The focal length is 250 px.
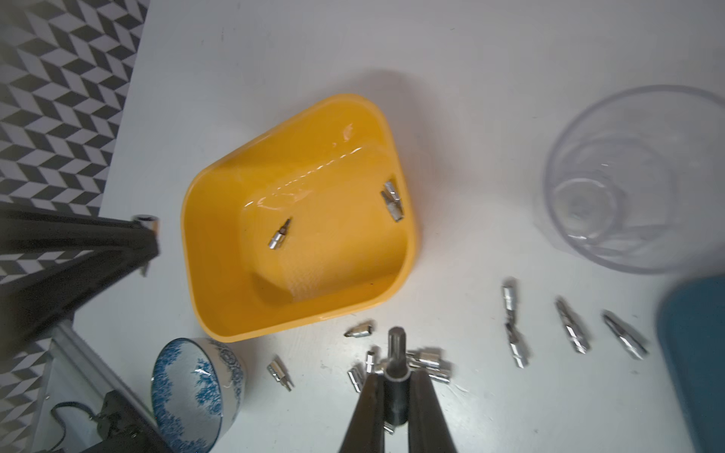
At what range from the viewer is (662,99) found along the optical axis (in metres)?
0.19

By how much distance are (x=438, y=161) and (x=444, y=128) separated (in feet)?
0.10

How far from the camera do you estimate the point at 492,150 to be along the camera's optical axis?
227 millimetres

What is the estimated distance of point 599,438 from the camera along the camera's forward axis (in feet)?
0.63

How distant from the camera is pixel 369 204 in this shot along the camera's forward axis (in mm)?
259

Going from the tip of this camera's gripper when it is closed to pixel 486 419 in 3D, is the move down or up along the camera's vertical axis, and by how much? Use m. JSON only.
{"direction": "down", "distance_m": 0.099}

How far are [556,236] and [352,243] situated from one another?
180mm

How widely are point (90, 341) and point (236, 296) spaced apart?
1.146 ft

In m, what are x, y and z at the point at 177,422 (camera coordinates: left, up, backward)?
(0.230, -0.209, -0.299)

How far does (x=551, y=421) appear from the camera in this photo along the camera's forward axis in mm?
203

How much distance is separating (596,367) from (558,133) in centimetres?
17.5

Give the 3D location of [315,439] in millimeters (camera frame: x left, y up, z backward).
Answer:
(60, -204, -269)

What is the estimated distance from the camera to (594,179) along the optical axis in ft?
0.66

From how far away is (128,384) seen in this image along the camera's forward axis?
0.39 metres

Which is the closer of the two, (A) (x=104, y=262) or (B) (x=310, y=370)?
(A) (x=104, y=262)

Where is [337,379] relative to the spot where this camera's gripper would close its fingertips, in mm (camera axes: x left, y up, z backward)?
(40, -91, -169)

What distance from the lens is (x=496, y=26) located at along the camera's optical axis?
232 millimetres

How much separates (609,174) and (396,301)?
0.20 m

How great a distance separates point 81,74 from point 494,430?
714mm

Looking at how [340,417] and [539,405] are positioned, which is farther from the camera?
[340,417]

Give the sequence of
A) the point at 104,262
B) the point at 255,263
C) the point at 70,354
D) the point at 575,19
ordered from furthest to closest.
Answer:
the point at 70,354 > the point at 255,263 > the point at 575,19 > the point at 104,262

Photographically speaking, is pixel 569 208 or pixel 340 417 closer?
pixel 569 208

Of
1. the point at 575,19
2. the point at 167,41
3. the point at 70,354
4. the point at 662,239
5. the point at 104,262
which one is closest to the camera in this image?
the point at 104,262

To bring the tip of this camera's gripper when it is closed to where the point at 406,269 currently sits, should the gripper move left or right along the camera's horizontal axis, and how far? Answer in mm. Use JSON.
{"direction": "right", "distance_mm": 21}

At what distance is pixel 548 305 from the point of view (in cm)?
20.7

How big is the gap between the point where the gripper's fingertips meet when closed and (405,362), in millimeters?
12

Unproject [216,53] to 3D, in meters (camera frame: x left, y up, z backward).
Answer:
(0.218, 0.237, -0.357)
